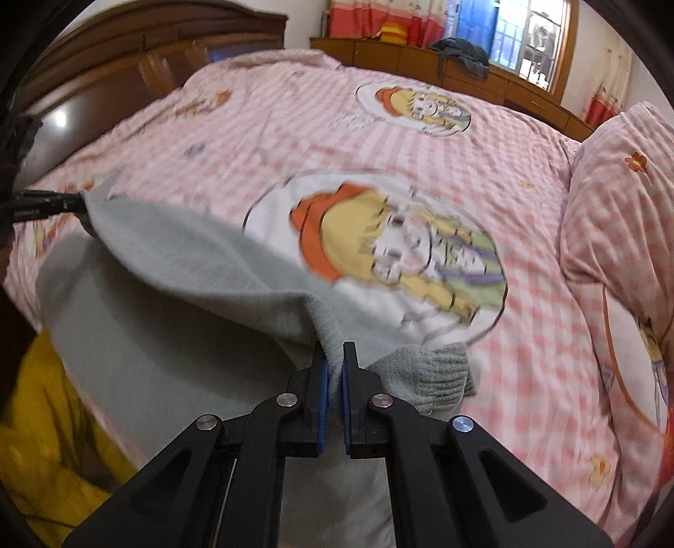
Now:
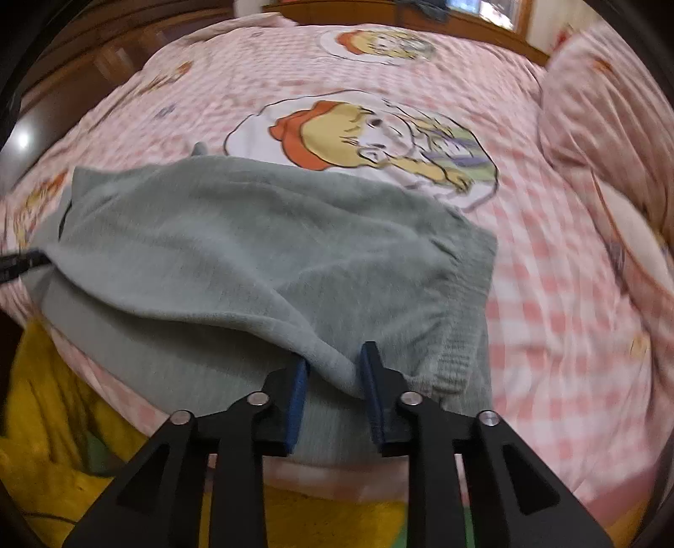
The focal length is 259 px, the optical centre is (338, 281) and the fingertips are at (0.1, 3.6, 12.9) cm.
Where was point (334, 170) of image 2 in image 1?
[345, 285]
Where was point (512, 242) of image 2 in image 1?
[498, 381]
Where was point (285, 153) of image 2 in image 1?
[301, 250]
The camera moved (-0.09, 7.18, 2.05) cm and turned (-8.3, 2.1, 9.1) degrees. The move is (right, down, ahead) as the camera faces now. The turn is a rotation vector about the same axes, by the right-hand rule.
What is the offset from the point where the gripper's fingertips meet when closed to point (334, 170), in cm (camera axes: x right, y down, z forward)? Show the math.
In image 1: (345, 285)
Lens distortion: too large to triangulate
Depth by eye ≈ 22.6 cm
Right of the camera ≈ -0.3 cm
Down from the camera ≈ -10.4 cm
Offset = (right, down, depth) - fingertips = (-0.3, -10.4, 22.6) - (0.1, 3.6, 12.9) = (-0.4, -14.0, 9.7) cm
Between the fingers? no
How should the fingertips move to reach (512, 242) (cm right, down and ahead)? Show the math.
In image 1: (498, 381)
Lens distortion: too large to triangulate
Depth by eye ≈ 18.3 cm
Right of the camera ≈ 14.9 cm
Down from the camera ≈ -3.4 cm
Offset = (right, down, depth) - fingertips = (14.9, -3.4, 18.3) - (0.1, 3.6, 12.9) = (14.8, -7.0, 5.4) cm
Between the fingers? no
